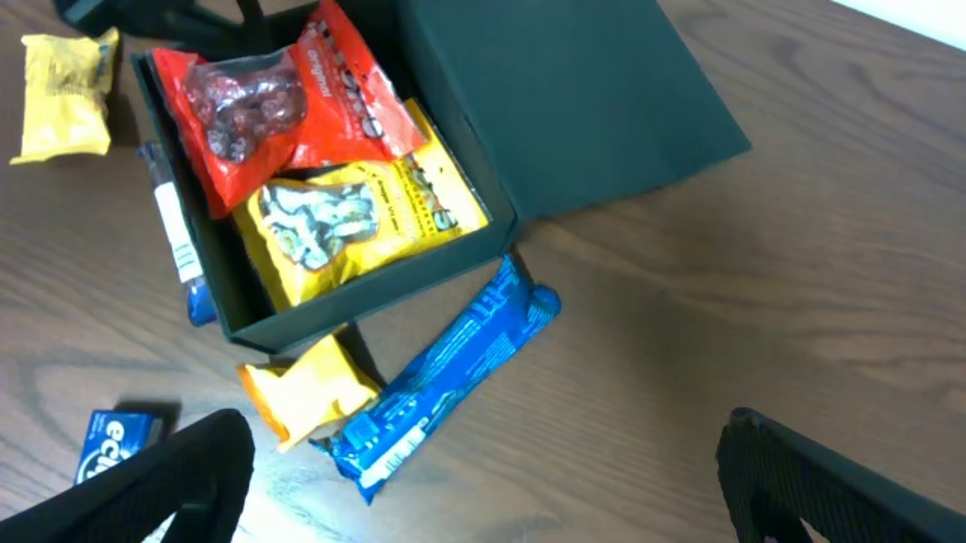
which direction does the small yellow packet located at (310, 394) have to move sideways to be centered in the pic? Right.
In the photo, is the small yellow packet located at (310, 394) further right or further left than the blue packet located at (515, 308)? Left.
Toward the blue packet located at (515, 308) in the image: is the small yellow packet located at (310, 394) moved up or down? Up.
